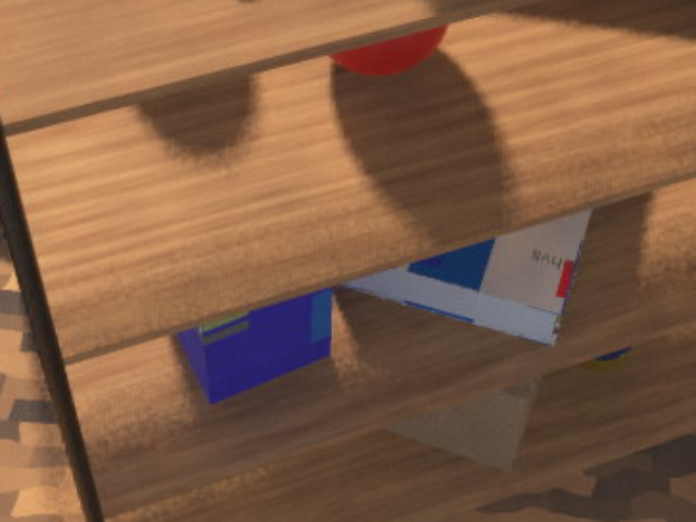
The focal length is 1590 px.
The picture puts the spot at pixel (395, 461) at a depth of 972 mm.
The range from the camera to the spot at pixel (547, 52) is 738 mm.
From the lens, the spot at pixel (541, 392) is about 998 mm away.
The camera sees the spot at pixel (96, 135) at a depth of 707 mm.
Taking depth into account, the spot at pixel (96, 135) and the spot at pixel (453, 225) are 162 mm apart.
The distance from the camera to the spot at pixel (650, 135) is 714 mm.
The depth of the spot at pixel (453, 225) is 686 mm.
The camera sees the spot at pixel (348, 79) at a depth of 726 mm.
